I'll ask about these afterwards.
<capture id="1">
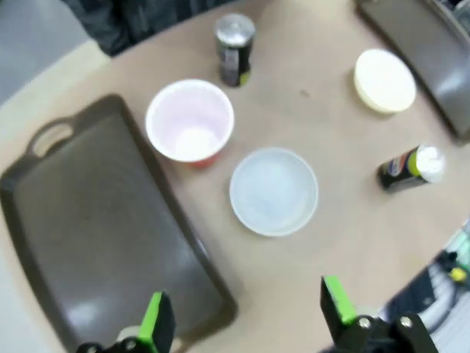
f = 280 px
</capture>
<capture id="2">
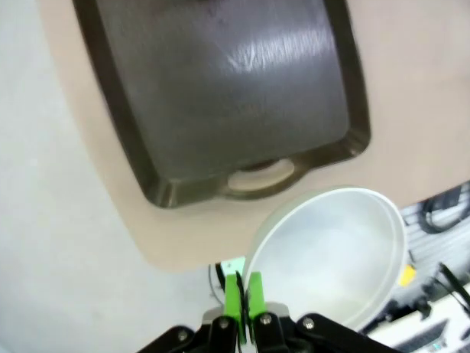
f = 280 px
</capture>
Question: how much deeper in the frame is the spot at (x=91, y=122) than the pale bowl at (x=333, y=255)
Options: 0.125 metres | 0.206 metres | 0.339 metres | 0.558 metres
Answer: 0.125 metres

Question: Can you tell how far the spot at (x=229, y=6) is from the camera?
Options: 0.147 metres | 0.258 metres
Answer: 0.258 metres

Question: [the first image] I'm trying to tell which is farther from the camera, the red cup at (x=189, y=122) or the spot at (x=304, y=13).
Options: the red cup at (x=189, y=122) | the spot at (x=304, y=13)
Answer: the spot at (x=304, y=13)

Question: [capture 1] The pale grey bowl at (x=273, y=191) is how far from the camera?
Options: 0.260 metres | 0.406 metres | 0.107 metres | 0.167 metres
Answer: 0.406 metres

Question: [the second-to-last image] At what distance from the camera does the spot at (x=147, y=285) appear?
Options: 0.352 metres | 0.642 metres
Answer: 0.352 metres

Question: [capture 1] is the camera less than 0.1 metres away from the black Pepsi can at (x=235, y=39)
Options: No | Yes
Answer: No

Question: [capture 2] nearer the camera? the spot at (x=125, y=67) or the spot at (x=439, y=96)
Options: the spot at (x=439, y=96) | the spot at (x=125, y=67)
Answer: the spot at (x=125, y=67)

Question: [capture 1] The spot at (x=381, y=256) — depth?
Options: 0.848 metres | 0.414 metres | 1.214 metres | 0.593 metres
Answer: 0.414 metres

